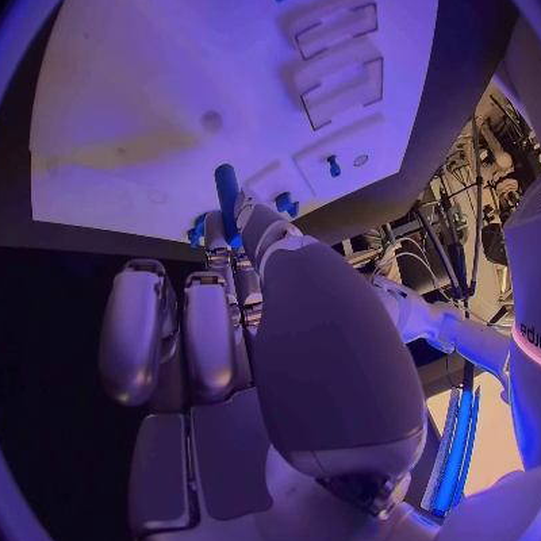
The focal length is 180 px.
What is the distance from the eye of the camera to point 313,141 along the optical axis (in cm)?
17.8

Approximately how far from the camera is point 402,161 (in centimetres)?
24.4

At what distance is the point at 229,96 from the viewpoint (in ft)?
0.369

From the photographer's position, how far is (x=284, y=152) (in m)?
0.186

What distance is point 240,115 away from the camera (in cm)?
13.1

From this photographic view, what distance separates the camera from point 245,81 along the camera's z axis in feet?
0.345

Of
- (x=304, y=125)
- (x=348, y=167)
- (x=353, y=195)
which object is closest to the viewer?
(x=304, y=125)

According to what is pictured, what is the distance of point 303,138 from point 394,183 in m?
0.270

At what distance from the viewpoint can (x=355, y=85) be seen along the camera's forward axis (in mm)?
105

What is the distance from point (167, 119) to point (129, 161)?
51 millimetres

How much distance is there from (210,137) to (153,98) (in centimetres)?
5.9

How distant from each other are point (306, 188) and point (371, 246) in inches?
58.97

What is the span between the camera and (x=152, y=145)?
0.405ft

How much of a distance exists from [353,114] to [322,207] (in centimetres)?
20.2

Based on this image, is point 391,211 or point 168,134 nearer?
point 168,134

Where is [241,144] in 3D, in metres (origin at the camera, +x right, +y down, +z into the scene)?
(-0.029, -0.099, 0.161)

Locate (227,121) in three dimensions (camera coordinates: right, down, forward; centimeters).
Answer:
(-3.7, -10.1, 13.3)

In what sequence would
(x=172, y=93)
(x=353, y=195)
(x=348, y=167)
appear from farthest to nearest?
(x=353, y=195) > (x=348, y=167) > (x=172, y=93)

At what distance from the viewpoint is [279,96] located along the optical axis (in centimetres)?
12.4

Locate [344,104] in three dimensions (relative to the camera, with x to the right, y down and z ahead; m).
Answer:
(0.060, -0.113, 0.122)

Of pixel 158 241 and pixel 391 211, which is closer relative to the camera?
pixel 158 241

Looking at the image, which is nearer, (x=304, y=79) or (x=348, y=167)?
(x=304, y=79)

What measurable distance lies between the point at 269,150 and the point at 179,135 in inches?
3.66
